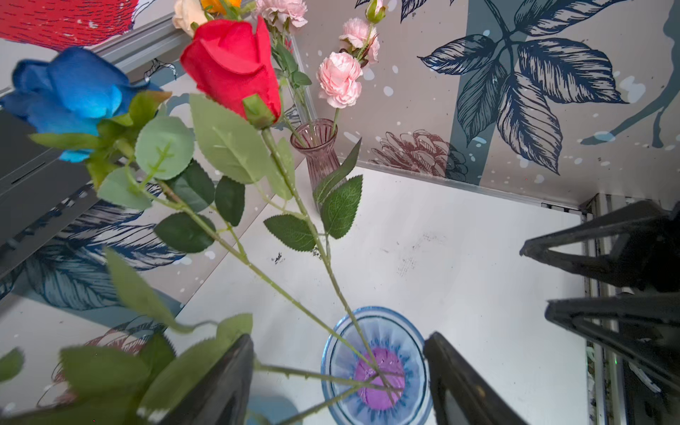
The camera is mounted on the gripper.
Operator: Work out how the tool tip must move in its own frame to touch the dark red rose seen at (x=225, y=59). Answer in centimeters. Return JSON. Positive means right and down and forward.
Robot: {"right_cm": -5.6, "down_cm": -9.6, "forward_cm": 8.1}
Operator: Work out how the tool tip must move in its own frame to touch the close pink rose seen at (x=338, y=73). Answer in centimeters. Return JSON. Use signs: + is right and down and forward.
Robot: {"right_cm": 0.5, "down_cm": -9.5, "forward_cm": 33.5}
Operator: Work out how the tool tip must move in its own frame to touch the stem seen at (x=352, y=390). Answer in centimeters. Return JSON. Count right and down and forward as positive.
Robot: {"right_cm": 1.5, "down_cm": 15.7, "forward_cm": 6.7}
